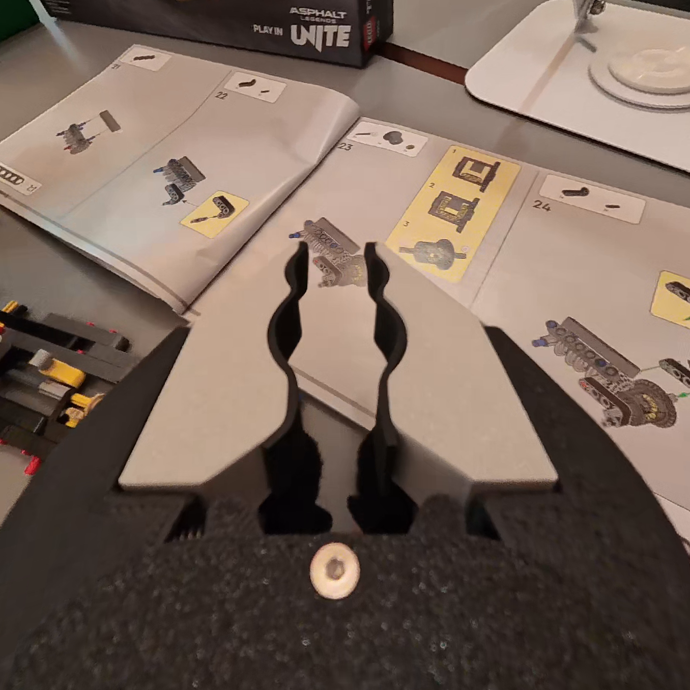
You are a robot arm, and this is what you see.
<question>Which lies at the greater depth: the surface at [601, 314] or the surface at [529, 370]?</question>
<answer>surface at [601, 314]</answer>
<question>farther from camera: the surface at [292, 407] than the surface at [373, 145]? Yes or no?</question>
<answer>no</answer>
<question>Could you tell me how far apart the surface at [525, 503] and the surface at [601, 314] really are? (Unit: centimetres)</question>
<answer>17.2</answer>
